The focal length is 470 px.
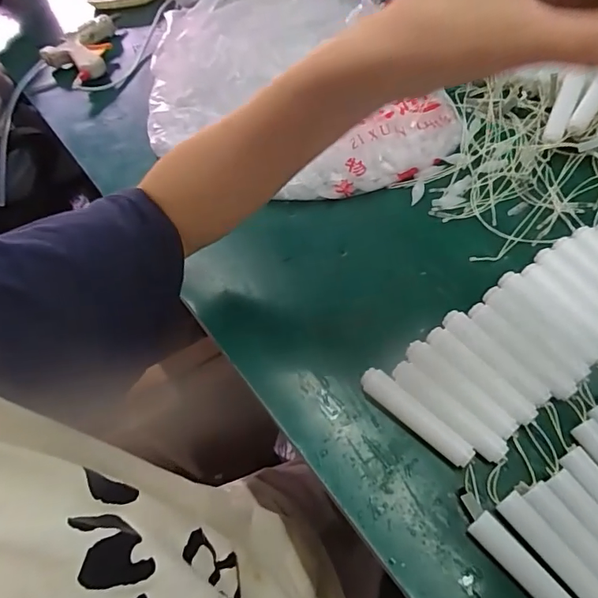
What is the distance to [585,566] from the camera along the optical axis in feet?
0.877

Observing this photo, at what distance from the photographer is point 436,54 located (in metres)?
0.198

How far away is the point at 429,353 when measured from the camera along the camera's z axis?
35.2 cm

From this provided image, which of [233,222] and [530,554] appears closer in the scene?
[530,554]

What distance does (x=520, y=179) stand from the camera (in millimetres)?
449

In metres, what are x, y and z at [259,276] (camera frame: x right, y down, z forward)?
(-0.037, -0.021, 0.439)

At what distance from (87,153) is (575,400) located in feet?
1.886

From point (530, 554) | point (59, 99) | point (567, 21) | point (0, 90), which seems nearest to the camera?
point (567, 21)

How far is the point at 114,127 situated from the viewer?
1.975 feet

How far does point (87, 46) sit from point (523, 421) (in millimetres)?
762

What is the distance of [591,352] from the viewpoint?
337 millimetres

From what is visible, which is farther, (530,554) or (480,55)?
(530,554)

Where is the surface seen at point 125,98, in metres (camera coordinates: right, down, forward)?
(-0.238, -0.274, 0.641)

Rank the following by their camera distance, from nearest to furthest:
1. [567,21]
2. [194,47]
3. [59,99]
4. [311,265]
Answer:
1. [567,21]
2. [311,265]
3. [194,47]
4. [59,99]

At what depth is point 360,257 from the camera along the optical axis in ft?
1.424

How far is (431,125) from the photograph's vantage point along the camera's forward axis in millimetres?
472

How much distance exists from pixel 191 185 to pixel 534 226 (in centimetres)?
30.0

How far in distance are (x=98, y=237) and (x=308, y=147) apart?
0.454 ft

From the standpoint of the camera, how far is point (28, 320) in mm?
246

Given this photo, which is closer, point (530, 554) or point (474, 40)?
point (474, 40)

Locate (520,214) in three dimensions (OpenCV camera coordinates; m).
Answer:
(0.203, -0.077, 0.430)

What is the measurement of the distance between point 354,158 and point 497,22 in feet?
0.919

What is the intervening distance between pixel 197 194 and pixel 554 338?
277 mm
